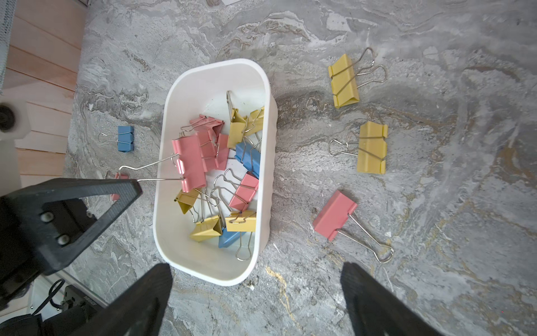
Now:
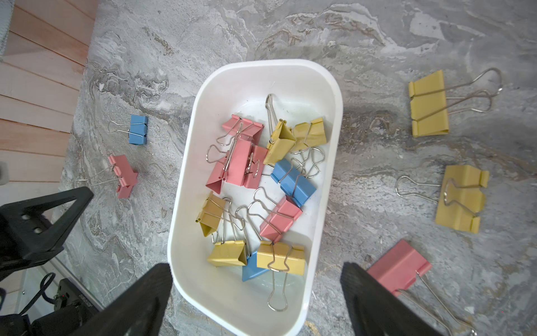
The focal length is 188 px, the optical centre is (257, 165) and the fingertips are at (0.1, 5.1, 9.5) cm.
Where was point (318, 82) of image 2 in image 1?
[255, 75]
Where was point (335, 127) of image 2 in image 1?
[265, 105]
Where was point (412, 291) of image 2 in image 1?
[347, 229]
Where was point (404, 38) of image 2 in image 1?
[323, 33]
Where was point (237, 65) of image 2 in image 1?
[194, 70]
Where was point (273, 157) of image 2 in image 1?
[232, 140]
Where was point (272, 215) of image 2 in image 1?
[237, 188]
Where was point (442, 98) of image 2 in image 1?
[347, 74]
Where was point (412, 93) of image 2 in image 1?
[331, 74]
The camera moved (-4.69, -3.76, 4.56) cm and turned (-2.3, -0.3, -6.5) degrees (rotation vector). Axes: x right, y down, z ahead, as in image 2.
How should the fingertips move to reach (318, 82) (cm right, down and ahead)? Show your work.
Match in image 1: (255, 75)
Lens distortion: small
Corrected for the turn = (255, 75) rotated by (2.3, 0.3, 6.5) degrees = (267, 66)
Parallax in x = 267 - 318 = -51 px
Pixels from centre = 267 - 257 = 10 px
Depth = (focal length * move right - pixels from centre * move ahead) / parallax = (188 * (-4.69) - 10 * 4.56) / (-51) = (-881.72 - 45.6) / (-51) = -927.32 / (-51) = 18.2 cm
Right of the camera ~ 5.9 cm
Down from the camera ~ -7.5 cm
From the fingertips = (right, down, depth) - fingertips = (5.9, -7.5, 18.2) - (0.1, 5.1, 9.5) = (5.8, -12.6, 8.7) cm
Is that point where the fingertips would close? no
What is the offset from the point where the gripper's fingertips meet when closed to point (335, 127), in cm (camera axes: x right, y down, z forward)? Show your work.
Match in image 1: (265, 105)
Lens distortion: small
Corrected for the turn = (265, 105) rotated by (2.3, 0.3, 6.5) degrees = (273, 98)
Parallax in x = 273 - 335 = -62 px
Pixels from centre = 273 - 257 = 16 px
Depth = (focal length * move right - pixels from centre * move ahead) / parallax = (188 * (-4.69) - 16 * 4.56) / (-62) = (-881.72 - 72.96) / (-62) = -954.68 / (-62) = 15.4 cm
Right of the camera ~ 6.4 cm
Down from the camera ~ -2.9 cm
From the fingertips = (right, down, depth) - fingertips = (6.4, -2.9, 15.4) - (0.1, 5.1, 9.5) = (6.3, -8.0, 5.9) cm
Is that point where the fingertips would close? no
